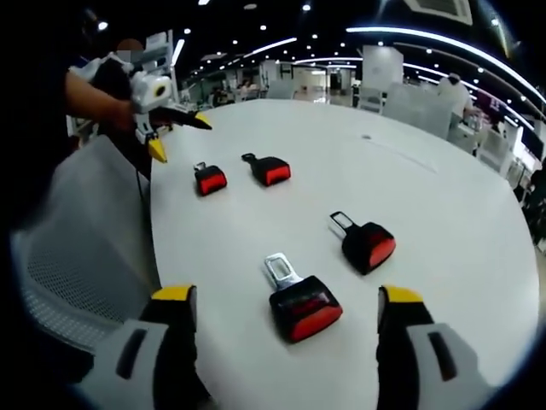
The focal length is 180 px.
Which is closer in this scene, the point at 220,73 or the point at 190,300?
the point at 190,300

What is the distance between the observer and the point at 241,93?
14.488 feet

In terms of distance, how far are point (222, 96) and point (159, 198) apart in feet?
17.84

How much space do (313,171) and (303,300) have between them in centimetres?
25.6

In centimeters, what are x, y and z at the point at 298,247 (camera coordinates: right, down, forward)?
(2.2, 4.3, 20.1)

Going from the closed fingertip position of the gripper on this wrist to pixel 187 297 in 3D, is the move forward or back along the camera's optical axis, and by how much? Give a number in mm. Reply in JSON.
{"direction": "back", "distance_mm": 39}

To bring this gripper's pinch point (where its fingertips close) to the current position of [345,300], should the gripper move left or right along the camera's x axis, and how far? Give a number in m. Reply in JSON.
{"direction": "right", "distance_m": 0.059}

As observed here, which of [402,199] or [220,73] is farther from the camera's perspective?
[220,73]

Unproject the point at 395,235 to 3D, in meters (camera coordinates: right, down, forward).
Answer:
(0.152, 0.034, 0.198)

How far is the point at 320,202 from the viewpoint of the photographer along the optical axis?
0.26 metres

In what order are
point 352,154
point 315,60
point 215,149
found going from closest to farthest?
point 352,154 → point 215,149 → point 315,60

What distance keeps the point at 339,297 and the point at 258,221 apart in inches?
5.52

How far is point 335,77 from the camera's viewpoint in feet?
15.15

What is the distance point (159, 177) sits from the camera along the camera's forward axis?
38.5cm

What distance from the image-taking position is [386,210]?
0.773ft

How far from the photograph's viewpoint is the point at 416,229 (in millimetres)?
201

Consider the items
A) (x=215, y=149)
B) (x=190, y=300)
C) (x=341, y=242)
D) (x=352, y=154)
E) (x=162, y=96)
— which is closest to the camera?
(x=190, y=300)

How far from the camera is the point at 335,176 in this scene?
12.43 inches

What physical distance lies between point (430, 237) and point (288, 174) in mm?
250

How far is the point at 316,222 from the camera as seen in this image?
22.9 cm

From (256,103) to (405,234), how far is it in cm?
150.0

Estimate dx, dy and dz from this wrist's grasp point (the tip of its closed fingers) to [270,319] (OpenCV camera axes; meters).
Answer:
(-0.011, 0.035, 0.013)

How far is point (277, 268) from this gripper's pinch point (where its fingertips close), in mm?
56

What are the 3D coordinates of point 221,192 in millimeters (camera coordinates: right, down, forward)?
(-100, -29, 299)

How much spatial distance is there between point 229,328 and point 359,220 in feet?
0.66

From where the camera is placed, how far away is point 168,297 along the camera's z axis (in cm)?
8.2

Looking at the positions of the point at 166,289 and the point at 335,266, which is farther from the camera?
the point at 335,266
